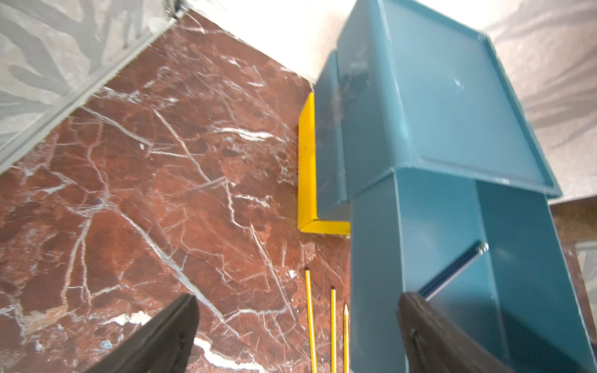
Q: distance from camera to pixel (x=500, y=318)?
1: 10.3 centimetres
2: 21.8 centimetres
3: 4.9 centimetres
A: 2: 21.8 centimetres
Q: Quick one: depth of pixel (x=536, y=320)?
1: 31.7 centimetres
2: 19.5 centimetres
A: 2: 19.5 centimetres
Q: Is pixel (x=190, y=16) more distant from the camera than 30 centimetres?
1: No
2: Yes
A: 2: Yes
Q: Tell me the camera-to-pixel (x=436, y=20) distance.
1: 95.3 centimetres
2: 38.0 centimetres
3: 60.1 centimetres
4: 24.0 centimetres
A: 4: 24.0 centimetres
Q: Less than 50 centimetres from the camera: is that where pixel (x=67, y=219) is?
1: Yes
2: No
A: 1: Yes
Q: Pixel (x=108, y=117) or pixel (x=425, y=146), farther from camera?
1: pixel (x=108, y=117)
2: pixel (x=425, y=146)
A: 1: pixel (x=108, y=117)
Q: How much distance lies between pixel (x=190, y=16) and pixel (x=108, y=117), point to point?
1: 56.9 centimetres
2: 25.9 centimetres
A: 2: 25.9 centimetres
